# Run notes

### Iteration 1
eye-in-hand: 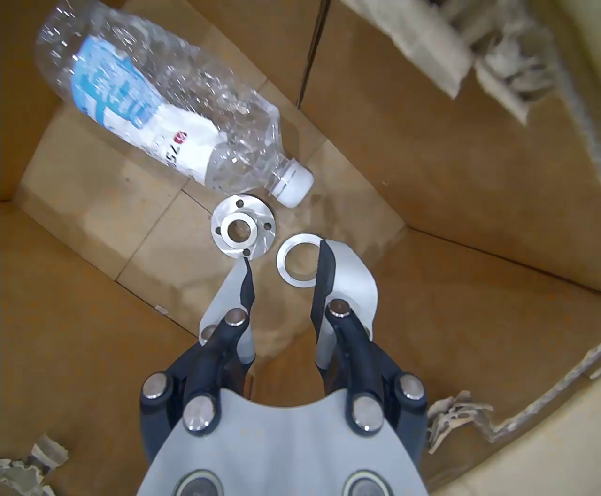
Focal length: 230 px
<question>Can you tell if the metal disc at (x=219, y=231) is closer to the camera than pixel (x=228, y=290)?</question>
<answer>no</answer>
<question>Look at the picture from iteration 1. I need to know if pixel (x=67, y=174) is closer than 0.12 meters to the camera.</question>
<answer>no</answer>

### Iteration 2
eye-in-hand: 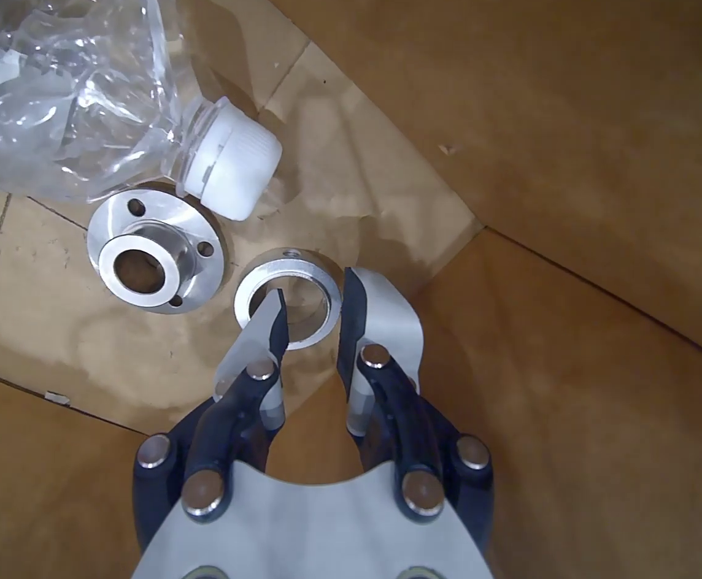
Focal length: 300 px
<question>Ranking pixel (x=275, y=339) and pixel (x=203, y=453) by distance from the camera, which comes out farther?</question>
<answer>Pixel (x=275, y=339), by depth.</answer>

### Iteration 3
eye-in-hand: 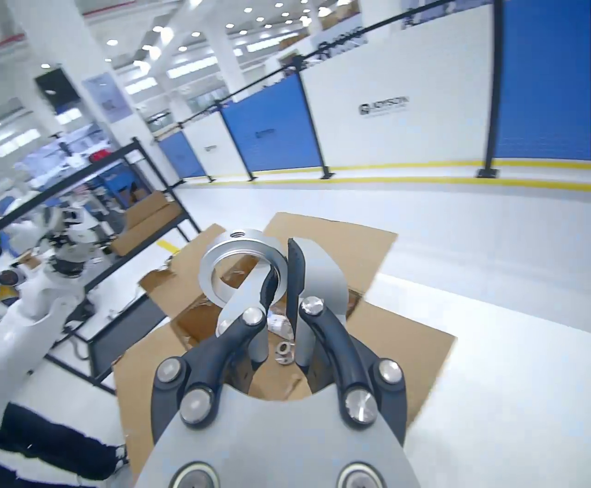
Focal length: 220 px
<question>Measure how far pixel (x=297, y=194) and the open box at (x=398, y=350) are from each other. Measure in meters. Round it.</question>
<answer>I get 2.37 meters.</answer>

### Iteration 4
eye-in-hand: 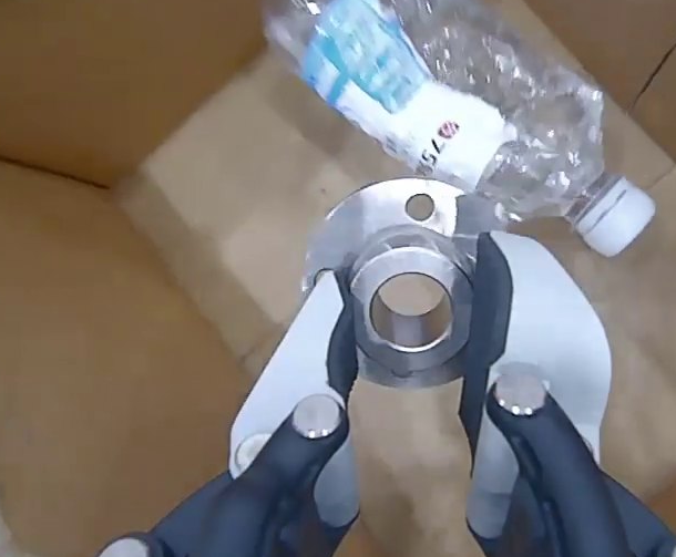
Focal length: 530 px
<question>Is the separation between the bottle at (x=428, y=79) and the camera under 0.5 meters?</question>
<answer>yes</answer>

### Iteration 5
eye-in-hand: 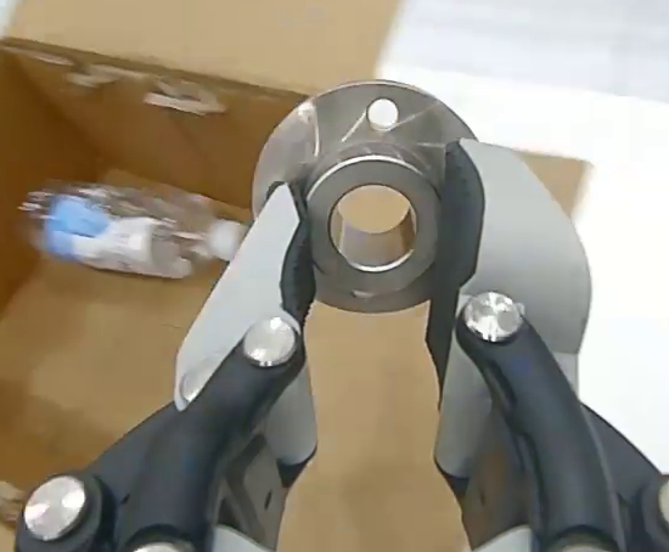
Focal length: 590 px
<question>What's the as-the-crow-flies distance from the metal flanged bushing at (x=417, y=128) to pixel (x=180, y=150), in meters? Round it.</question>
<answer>Roughly 0.35 meters in a straight line.</answer>

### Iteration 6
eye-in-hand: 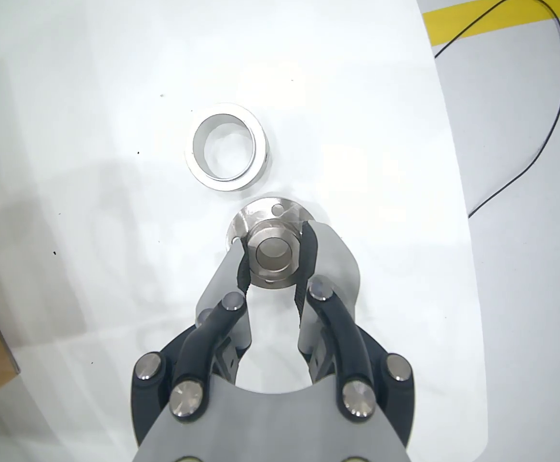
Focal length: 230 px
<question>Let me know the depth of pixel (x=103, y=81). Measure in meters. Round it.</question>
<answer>I'd say 0.40 meters.</answer>
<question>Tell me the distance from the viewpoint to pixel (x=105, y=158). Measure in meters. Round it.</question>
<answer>The depth is 0.42 meters.</answer>
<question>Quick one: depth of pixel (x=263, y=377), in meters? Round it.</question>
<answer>About 0.41 meters.</answer>
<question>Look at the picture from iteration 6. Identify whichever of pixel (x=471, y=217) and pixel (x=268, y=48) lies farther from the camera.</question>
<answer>Pixel (x=471, y=217) is the farther one.</answer>
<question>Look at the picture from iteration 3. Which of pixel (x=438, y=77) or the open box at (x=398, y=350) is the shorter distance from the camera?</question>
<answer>Should be the open box at (x=398, y=350).</answer>
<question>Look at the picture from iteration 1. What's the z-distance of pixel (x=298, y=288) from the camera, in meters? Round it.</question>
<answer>Somewhere near 0.22 meters.</answer>
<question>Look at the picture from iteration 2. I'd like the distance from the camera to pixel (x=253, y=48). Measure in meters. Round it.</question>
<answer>Around 0.10 meters.</answer>
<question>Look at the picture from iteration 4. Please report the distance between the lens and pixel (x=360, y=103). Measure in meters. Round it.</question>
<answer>Around 0.21 meters.</answer>
